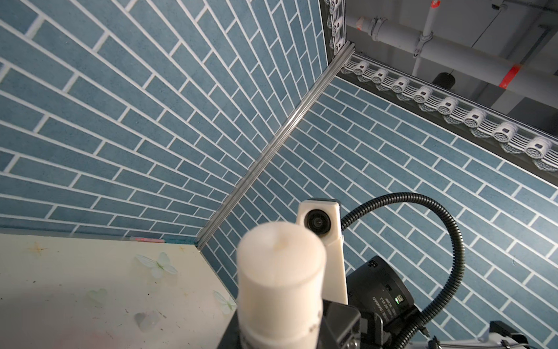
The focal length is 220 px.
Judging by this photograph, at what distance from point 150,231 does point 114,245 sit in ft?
0.44

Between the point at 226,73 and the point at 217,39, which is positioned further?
the point at 226,73

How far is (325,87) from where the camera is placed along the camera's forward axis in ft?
2.89

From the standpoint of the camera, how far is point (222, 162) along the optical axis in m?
0.74

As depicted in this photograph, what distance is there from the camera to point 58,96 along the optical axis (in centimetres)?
36.9

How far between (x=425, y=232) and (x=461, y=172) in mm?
195

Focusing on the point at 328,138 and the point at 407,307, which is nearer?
the point at 407,307

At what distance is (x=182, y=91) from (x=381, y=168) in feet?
2.03

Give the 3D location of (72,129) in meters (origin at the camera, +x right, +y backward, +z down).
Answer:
(-0.380, -0.403, -0.077)

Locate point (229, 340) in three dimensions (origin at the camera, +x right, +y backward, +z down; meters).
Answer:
(-0.017, -0.070, 0.052)

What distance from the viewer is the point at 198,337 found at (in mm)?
490

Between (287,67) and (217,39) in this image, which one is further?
(287,67)

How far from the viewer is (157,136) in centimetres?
52.5

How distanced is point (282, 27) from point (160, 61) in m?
0.34

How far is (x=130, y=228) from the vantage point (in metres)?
0.61

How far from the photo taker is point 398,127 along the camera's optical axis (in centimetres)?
74.8

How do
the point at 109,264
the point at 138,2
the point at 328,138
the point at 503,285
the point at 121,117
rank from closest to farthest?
the point at 138,2 < the point at 121,117 < the point at 109,264 < the point at 503,285 < the point at 328,138

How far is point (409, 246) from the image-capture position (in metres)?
0.64

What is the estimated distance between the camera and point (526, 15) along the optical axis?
228.2 centimetres

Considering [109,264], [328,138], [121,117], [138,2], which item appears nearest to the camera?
[138,2]

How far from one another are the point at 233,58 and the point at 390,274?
0.55 m

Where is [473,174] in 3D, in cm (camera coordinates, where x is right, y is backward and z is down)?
(55.8, -64.4, 0.1)

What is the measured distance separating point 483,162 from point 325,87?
21.49 inches
